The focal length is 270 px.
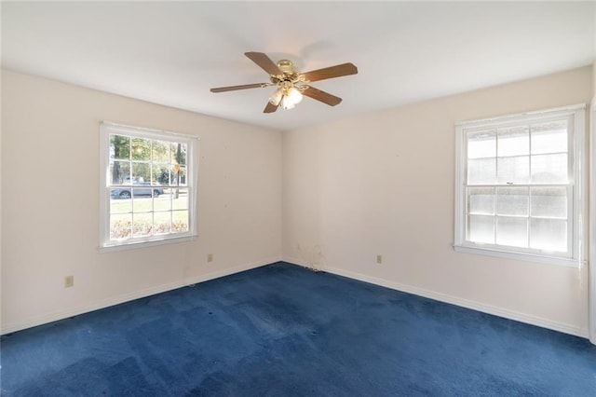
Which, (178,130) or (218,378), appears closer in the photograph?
(218,378)

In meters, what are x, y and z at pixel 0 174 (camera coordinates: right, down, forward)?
(-2.77, -0.22, 2.55)

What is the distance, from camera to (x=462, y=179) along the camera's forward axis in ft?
10.7

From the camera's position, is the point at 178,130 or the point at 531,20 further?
the point at 178,130

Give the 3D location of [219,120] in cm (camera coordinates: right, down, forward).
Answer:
(-123, -121, 428)

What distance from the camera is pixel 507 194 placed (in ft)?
9.90

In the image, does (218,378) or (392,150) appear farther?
(392,150)

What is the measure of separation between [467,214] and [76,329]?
4353mm

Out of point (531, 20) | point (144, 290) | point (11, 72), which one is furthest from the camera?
point (144, 290)

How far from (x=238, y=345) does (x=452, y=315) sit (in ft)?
7.52

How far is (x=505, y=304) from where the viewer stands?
296cm

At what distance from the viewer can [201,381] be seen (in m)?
1.96

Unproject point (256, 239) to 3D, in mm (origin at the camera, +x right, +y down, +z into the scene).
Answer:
(-744, 744, 4918)

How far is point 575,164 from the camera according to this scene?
2.59 meters

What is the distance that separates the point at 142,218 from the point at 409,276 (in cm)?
359

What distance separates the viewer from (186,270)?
13.0ft

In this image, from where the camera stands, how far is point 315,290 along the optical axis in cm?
378

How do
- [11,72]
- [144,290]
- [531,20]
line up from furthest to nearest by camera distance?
[144,290] → [11,72] → [531,20]

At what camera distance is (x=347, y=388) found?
191cm

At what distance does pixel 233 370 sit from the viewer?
2088 millimetres

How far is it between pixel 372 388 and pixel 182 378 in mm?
1369

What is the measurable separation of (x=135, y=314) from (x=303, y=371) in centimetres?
204

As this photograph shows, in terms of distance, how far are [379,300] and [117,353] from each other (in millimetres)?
2761
